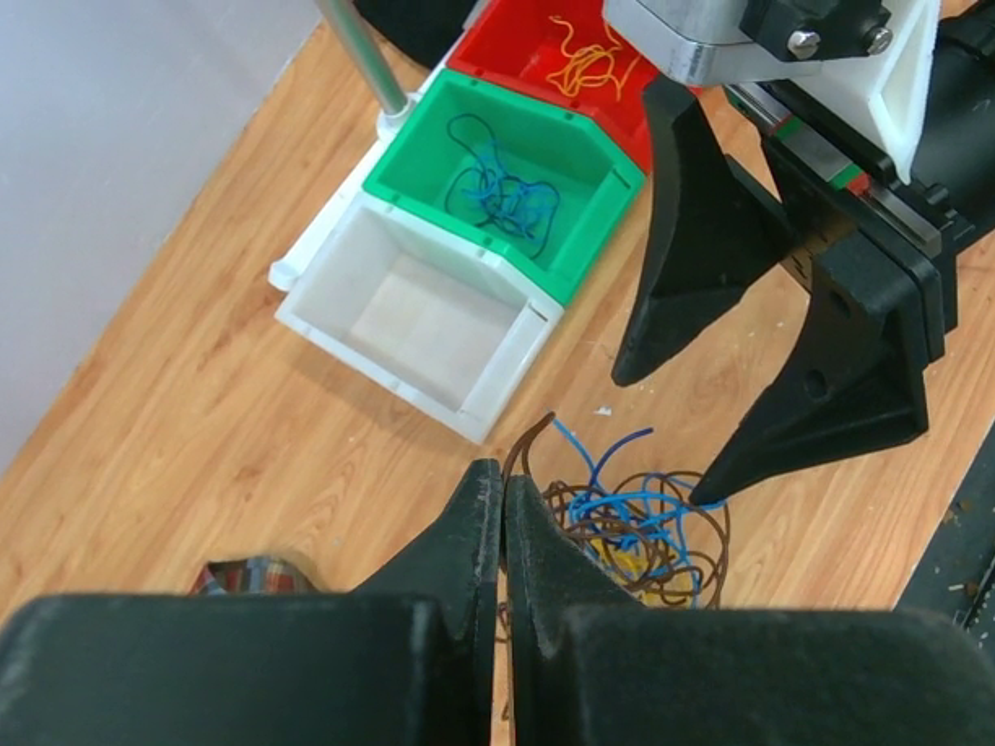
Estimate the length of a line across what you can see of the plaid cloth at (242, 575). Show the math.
Real span ≈ 8.0 cm
Opposite edges: (198, 577), (302, 574)
Apparent span = √((302 - 198)² + (577 - 574)²) = 104 px
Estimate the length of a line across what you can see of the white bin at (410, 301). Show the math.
Real span ≈ 18.6 cm
Opposite edges: (320, 246), (524, 373)
Apparent span = √((524 - 320)² + (373 - 246)²) = 240 px
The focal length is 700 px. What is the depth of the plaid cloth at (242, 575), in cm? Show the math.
Distance from the camera = focal length × real span / apparent span = 700 × 8.0 / 104 = 53.8 cm
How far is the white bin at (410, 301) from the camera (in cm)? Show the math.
Distance from the camera = focal length × real span / apparent span = 700 × 18.6 / 240 = 54.3 cm
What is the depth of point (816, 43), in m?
0.141
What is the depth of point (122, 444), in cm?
64.1
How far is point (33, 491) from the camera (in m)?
0.654
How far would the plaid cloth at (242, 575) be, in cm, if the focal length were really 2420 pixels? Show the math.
Distance from the camera = focal length × real span / apparent span = 2420 × 8.0 / 104 = 186.2 cm
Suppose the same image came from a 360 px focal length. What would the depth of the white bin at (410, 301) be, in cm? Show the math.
Distance from the camera = focal length × real span / apparent span = 360 × 18.6 / 240 = 27.9 cm
